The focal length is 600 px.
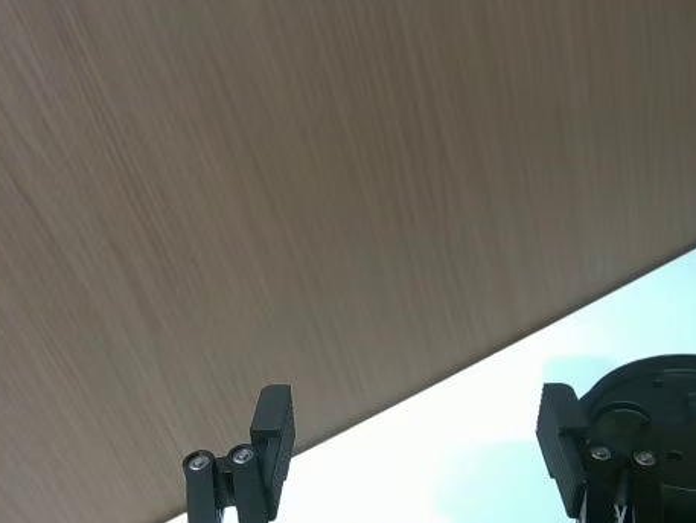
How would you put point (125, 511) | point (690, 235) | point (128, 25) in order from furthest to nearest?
point (690, 235), point (125, 511), point (128, 25)

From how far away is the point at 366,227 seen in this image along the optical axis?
1.283 ft

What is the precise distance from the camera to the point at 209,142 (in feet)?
1.123

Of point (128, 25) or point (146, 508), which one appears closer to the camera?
point (128, 25)

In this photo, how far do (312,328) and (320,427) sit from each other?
0.075 m

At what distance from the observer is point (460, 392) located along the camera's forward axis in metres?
0.421

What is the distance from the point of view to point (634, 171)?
0.462 metres

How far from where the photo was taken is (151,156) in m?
0.334

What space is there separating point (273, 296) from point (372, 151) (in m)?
0.110

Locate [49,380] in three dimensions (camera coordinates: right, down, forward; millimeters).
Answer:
(-166, 67, 345)

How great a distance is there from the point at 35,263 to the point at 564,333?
356 millimetres

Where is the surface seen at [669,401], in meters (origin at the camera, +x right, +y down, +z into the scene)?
(0.116, 0.050, 0.205)

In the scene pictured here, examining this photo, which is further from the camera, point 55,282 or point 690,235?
point 690,235

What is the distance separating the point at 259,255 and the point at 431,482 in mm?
172

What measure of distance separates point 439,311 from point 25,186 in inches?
10.47

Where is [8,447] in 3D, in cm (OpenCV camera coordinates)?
(-19.0, 10.5, 34.6)

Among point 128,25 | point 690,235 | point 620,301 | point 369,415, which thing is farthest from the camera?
point 690,235

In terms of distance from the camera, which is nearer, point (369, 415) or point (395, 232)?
point (395, 232)

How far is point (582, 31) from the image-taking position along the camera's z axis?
410 millimetres

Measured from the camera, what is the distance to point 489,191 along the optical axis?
0.417 meters

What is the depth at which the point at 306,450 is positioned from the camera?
0.417 metres

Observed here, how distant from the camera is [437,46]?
376 millimetres

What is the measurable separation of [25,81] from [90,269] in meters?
0.098
